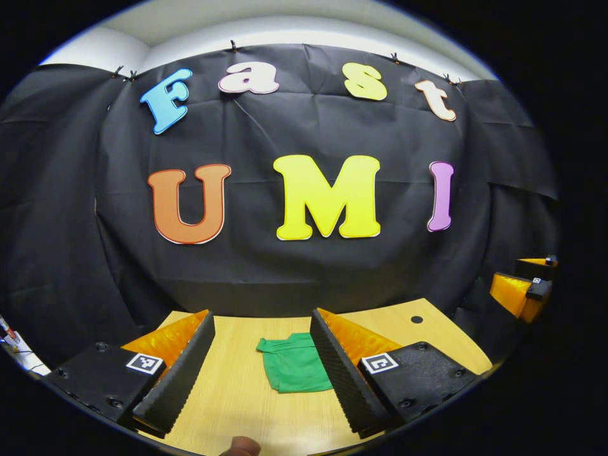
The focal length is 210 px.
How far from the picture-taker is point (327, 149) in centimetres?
56.7

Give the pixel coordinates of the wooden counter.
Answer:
(244, 399)

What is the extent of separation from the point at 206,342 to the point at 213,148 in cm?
59.0

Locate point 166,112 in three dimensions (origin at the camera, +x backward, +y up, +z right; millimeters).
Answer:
(-447, 446, -426)

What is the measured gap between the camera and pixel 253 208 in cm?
58.6

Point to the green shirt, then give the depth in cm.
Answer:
(296, 370), 40.2 cm

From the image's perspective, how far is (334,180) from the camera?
58.7cm

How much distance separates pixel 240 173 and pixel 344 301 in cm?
58.4

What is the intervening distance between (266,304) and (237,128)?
64.9 centimetres

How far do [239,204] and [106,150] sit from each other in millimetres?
530

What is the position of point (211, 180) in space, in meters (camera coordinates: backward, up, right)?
(-0.542, 0.163, -0.269)

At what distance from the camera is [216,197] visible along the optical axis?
553 mm

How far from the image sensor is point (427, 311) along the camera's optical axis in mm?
630

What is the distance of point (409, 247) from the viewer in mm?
636

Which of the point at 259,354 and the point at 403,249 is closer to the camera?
the point at 259,354

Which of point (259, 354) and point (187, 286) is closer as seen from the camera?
point (259, 354)

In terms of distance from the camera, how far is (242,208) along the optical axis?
22.88 inches

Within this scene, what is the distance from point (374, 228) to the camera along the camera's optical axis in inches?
24.15
